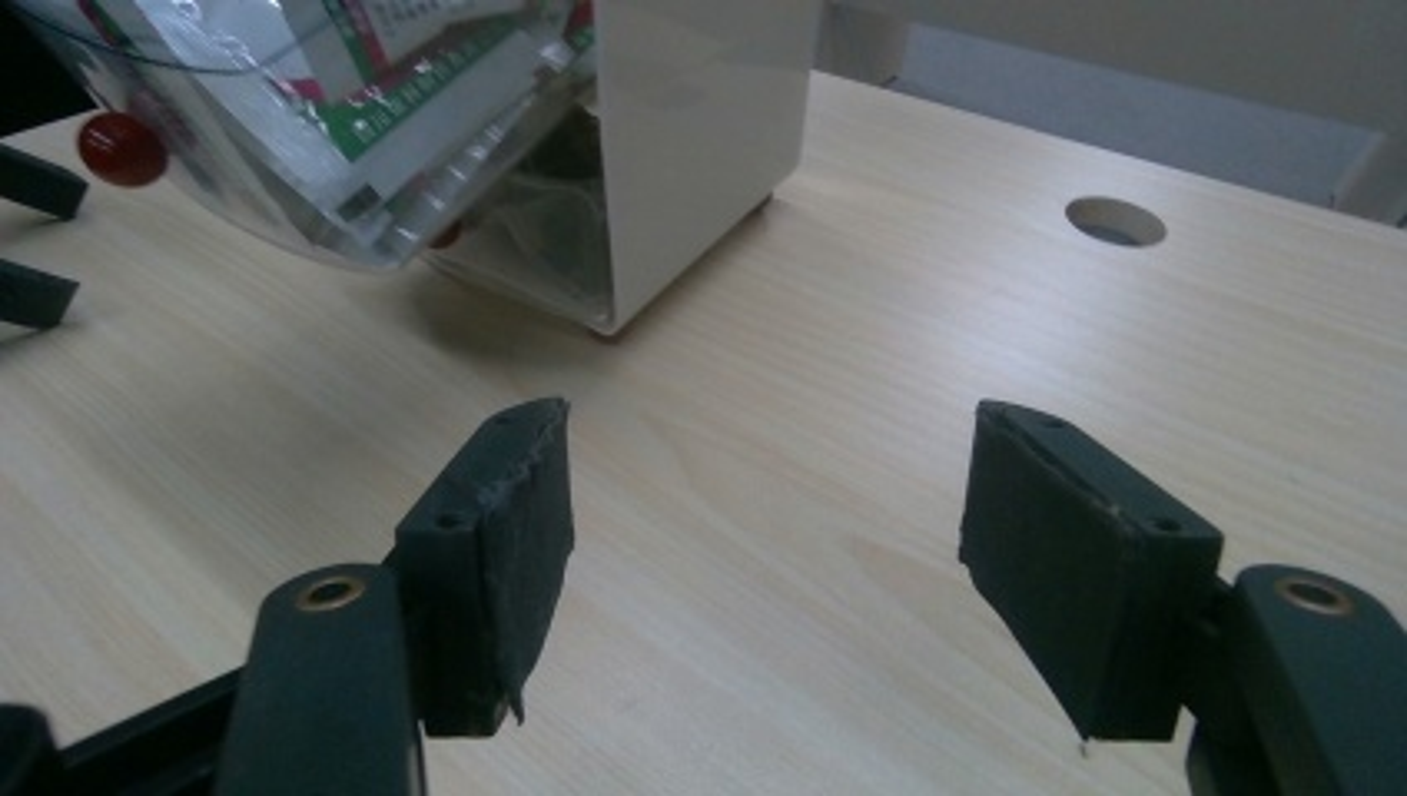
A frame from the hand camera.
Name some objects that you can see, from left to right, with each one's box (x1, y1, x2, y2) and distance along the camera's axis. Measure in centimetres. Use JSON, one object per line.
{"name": "clear plastic container", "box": [13, 0, 594, 269], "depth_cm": 16.6}
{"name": "white green packet", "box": [90, 0, 541, 245], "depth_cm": 16.5}
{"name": "white box", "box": [431, 0, 820, 335], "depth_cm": 25.8}

